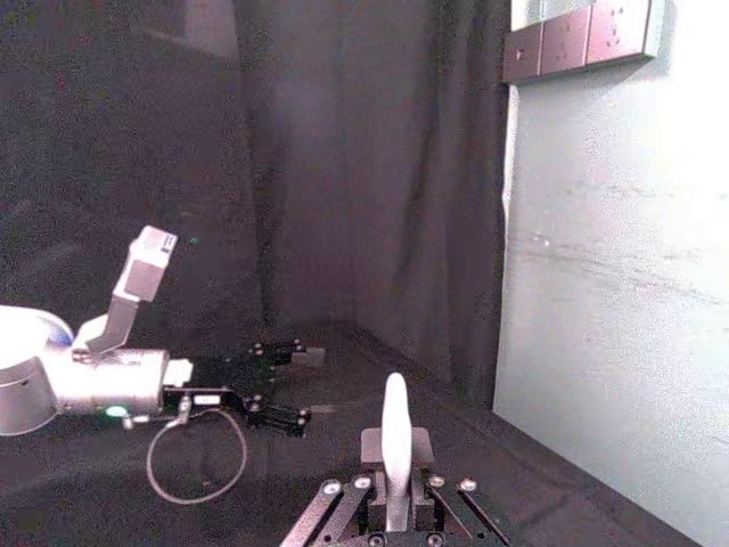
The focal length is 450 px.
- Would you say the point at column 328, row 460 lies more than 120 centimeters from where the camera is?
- no
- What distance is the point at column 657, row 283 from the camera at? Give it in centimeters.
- roughly 67.8 centimeters
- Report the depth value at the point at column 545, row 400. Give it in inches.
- roughly 34.8 inches
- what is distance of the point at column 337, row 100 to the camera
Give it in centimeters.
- roughly 82.7 centimeters
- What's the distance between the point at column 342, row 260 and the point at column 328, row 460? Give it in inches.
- roughly 19.2 inches
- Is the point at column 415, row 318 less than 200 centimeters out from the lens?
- yes
